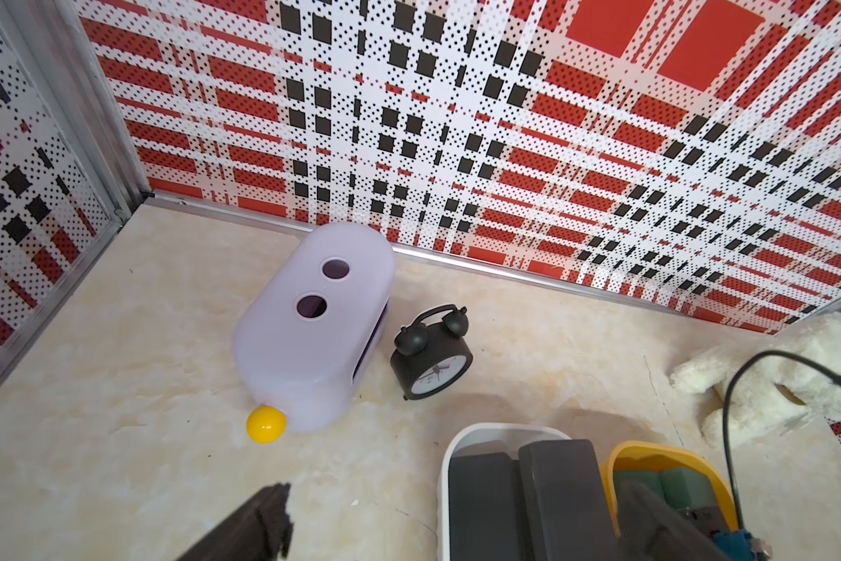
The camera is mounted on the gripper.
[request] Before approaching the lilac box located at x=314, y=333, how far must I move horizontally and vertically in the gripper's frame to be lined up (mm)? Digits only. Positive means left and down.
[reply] 118, 68
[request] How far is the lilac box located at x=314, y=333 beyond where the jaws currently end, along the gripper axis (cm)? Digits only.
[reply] 19.7
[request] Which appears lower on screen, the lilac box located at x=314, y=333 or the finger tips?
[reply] the finger tips
